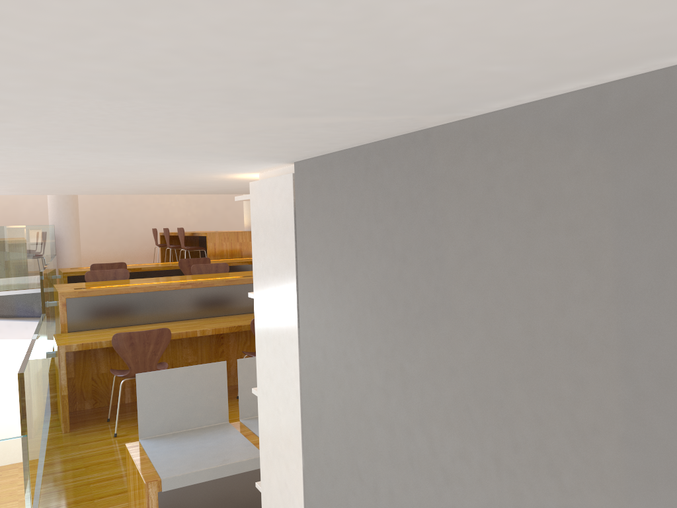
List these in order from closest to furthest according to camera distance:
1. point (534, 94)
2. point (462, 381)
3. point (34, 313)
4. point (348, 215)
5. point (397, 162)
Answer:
point (534, 94) → point (462, 381) → point (397, 162) → point (348, 215) → point (34, 313)

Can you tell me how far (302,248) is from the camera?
5.18 ft

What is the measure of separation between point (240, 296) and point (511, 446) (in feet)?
14.3

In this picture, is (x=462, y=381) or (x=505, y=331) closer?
(x=505, y=331)

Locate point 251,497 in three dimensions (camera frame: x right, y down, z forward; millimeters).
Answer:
(-468, 1311, 3156)

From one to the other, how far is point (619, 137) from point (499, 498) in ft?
1.96

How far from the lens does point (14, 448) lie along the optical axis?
8.34 ft

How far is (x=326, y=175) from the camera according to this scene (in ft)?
4.70

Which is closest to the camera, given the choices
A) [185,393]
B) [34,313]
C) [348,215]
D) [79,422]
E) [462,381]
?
[462,381]

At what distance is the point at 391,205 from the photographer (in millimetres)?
1192

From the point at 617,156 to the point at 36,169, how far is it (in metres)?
1.45

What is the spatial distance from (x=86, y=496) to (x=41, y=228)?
196 inches

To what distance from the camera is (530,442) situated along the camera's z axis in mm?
893

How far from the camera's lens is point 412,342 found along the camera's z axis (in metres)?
1.15

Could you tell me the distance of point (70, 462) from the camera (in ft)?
11.5

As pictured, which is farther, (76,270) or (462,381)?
(76,270)

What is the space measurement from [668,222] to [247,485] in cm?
290

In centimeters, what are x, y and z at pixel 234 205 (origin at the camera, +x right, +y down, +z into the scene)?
(-216, -101, 1214)

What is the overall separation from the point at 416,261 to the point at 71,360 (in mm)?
4064

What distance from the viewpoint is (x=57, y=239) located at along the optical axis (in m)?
8.89

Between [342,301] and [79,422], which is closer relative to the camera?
[342,301]

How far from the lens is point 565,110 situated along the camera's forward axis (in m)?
0.81

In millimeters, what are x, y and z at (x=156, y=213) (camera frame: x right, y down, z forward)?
(-3539, -777, 11391)
